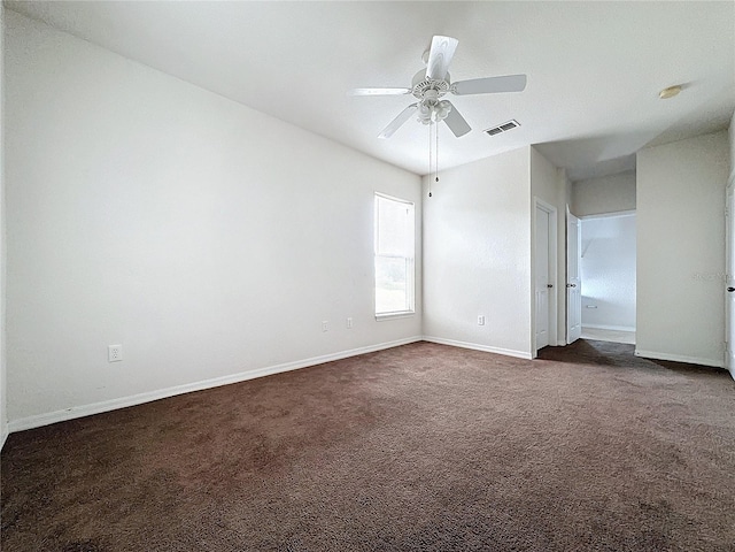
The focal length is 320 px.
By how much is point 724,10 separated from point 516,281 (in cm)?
274

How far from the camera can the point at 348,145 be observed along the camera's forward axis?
13.1 ft

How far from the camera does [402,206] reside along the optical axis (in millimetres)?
4977

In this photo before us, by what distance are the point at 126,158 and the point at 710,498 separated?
157 inches

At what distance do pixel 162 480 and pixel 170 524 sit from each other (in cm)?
35

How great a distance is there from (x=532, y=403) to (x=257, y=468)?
2.08 meters

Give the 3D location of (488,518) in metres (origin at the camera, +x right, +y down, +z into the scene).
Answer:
(0.49, 0.98, 1.29)

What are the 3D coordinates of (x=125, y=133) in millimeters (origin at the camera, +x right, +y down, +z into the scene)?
(-1843, -1081, 2426)

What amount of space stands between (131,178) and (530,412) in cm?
349

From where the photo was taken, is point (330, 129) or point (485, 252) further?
point (485, 252)

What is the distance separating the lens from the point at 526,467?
5.41 ft

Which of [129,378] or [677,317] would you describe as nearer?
[129,378]

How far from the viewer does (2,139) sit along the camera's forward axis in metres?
1.93

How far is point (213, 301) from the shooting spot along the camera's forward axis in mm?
2875

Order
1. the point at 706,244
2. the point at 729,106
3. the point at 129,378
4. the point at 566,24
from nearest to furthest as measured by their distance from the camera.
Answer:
the point at 566,24 → the point at 129,378 → the point at 729,106 → the point at 706,244

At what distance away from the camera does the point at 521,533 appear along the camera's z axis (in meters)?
1.22

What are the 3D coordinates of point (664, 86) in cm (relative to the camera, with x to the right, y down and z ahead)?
(252, -160, 270)

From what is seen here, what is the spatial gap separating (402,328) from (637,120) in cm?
363

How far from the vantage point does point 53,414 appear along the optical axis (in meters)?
2.13

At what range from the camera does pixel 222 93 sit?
290 centimetres

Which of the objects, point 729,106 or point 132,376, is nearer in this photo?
point 132,376

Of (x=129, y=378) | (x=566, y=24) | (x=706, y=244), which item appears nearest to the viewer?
(x=566, y=24)

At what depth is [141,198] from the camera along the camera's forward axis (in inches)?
97.9
